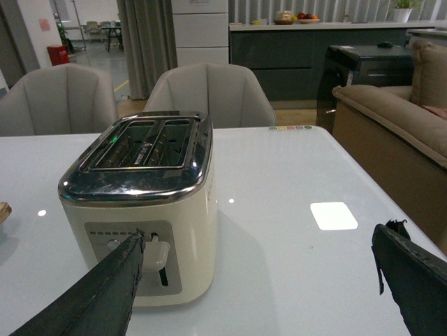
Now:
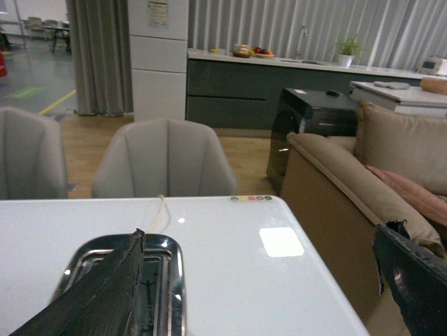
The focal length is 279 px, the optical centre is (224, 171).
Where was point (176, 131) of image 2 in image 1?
[214, 73]
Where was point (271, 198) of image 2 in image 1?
[311, 127]
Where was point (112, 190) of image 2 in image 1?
hidden
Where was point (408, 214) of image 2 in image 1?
out of view
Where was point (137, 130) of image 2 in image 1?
[178, 74]
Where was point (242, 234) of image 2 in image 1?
[279, 151]
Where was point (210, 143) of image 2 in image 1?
[248, 82]
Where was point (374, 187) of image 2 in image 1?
[430, 122]
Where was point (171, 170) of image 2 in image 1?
[212, 112]
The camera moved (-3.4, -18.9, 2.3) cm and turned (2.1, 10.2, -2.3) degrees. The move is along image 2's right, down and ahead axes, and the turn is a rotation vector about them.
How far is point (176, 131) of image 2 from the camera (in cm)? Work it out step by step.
In image 1: (214, 73)
Lens distortion: small
Without the rotation = (214, 73) rotated by (-2.1, -10.2, 2.3) degrees = (168, 81)
Disparity in y = 81 - 131 = -50 px
Pixels from centre = 81 - 171 = -90 px
Depth = (focal length × move down - pixels from centre × move ahead) / disparity = (279 × (-18.9) - (-90) × 2.3) / (-50) = (-5273.1 - (-207)) / (-50) = -5066.1 / (-50) = 101.3 cm
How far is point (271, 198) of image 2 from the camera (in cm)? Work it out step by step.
In image 1: (311, 127)
Lens distortion: small
Without the rotation = (311, 127) rotated by (-2.1, -10.2, 2.3) degrees = (260, 141)
Disparity in y = 141 - 198 = -57 px
Pixels from centre = 141 - 171 = -30 px
Depth = (focal length × move down - pixels from centre × move ahead) / disparity = (279 × (-18.9) - (-30) × 2.3) / (-57) = (-5273.1 - (-69)) / (-57) = -5204.1 / (-57) = 91.3 cm
